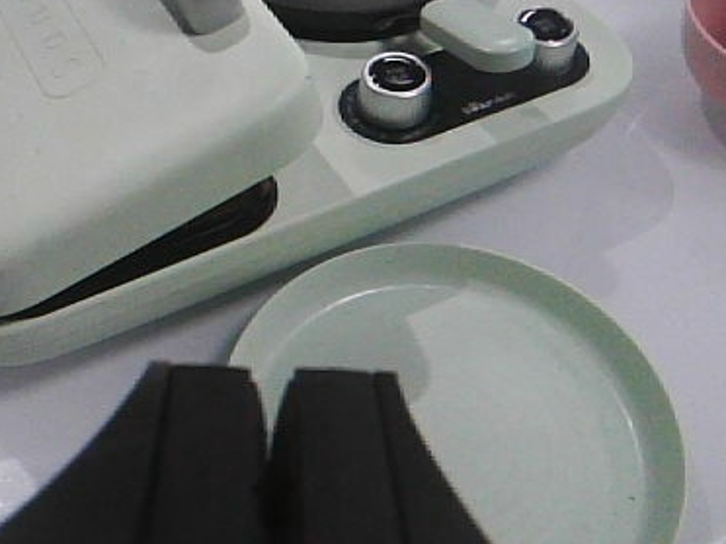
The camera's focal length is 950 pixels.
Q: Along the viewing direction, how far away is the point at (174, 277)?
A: Roughly 0.385 meters.
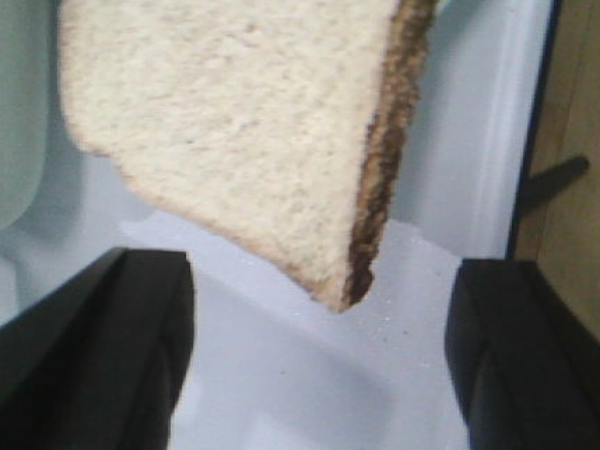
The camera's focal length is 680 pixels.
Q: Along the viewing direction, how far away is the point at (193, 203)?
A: Roughly 0.208 meters.
